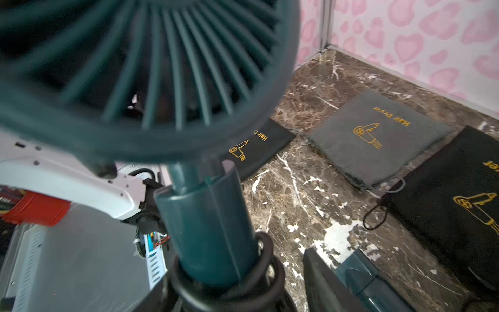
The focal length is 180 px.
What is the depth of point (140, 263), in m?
0.425
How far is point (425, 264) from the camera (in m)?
0.298
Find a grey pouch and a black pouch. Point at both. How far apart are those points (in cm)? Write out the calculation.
Grey pouch: at (375, 134), depth ~ 43.4 cm
Black pouch: at (267, 147), depth ~ 49.3 cm
Offset across the image ~ 26.2 cm
Depth offset = 49.3 - 43.4 = 5.9 cm
Distance = sqrt(offset across the image**2 + depth offset**2) = sqrt(26.2**2 + 5.9**2) = 26.9 cm
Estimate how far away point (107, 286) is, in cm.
41.8
